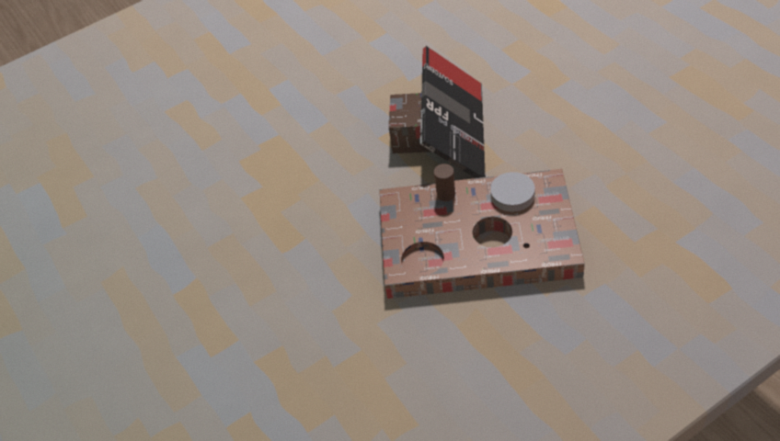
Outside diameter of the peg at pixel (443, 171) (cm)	2
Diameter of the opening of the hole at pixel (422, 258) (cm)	4
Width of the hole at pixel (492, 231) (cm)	4
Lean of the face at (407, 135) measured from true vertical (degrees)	0
